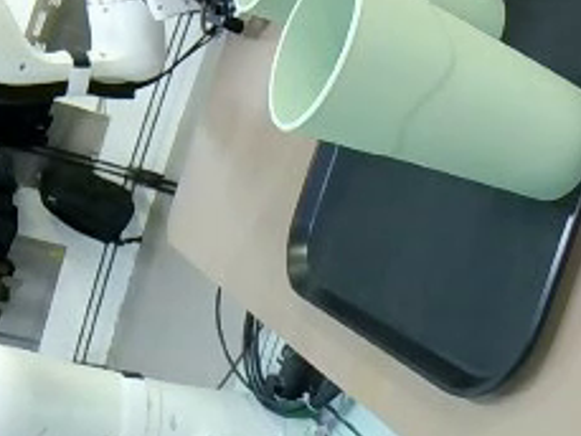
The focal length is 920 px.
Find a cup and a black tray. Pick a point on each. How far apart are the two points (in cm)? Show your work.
Cup: at (379, 74), depth ~ 39.0 cm
Black tray: at (435, 264), depth ~ 58.2 cm
Offset across the image ~ 7.3 cm
Depth offset = 58.2 - 39.0 = 19.2 cm
Straight-line distance = sqrt(offset across the image**2 + depth offset**2) = sqrt(7.3**2 + 19.2**2) = 20.5 cm
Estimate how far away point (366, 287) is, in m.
0.649
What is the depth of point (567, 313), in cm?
46.8
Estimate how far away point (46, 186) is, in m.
3.872
